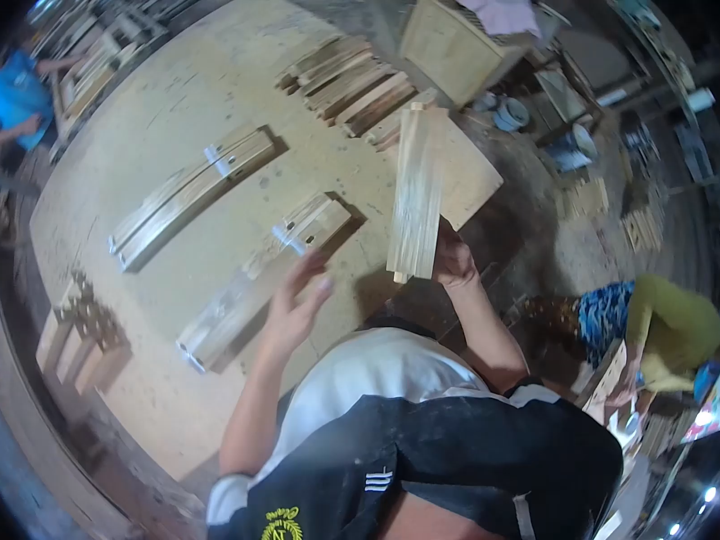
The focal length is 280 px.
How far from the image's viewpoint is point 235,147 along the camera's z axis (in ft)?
1.607

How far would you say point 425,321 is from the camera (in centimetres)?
140.9

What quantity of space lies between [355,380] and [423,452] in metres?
0.133

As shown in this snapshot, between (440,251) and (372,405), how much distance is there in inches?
8.34

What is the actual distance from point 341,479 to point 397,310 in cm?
120.8

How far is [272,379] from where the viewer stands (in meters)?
0.336

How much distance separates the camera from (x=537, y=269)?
1.489 m

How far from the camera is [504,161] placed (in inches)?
57.23

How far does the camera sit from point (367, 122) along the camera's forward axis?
582mm

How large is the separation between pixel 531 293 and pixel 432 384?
5.026 feet

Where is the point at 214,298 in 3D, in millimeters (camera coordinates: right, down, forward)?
(-288, 55, 493)

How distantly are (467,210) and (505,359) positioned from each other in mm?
349

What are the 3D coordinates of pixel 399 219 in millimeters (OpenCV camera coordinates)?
(49, -63, 338)

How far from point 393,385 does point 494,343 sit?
0.212 metres

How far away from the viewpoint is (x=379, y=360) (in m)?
0.333

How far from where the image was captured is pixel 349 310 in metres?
0.557

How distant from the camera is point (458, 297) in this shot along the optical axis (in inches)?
17.22

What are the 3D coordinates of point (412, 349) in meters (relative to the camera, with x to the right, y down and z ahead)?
(0.071, 0.107, 0.360)
